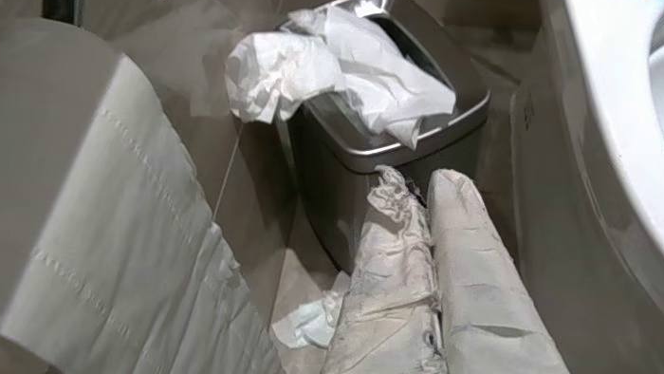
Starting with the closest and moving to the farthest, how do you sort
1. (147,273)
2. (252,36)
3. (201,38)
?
(147,273) → (201,38) → (252,36)

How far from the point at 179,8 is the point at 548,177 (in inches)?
20.63

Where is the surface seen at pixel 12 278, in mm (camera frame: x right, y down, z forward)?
(-86, 25, 171)

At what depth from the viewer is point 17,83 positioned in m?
0.197

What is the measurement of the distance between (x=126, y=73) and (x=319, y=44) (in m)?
0.500

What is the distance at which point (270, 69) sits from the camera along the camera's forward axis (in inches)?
26.36

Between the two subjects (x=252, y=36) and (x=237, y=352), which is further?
(x=252, y=36)

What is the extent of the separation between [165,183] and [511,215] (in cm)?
81.0

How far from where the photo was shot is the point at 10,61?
0.202 m

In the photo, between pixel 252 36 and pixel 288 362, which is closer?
pixel 252 36

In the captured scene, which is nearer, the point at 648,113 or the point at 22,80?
the point at 22,80

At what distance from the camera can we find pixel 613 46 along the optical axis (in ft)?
1.633

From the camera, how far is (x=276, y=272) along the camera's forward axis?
84.4 centimetres

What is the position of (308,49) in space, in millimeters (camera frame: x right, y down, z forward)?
(-24, -148, 689)

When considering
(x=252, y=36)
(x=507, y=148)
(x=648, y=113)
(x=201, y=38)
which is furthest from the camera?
(x=507, y=148)

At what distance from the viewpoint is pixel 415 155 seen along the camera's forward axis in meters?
0.632

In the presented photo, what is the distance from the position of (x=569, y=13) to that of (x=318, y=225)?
0.399 meters

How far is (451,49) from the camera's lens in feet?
2.293

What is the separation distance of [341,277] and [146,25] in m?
0.475

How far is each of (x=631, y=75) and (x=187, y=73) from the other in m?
0.361

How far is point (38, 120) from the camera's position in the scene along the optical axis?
0.634ft

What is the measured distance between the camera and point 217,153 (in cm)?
61.6

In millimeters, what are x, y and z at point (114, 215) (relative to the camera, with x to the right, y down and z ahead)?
(-73, 10, 211)
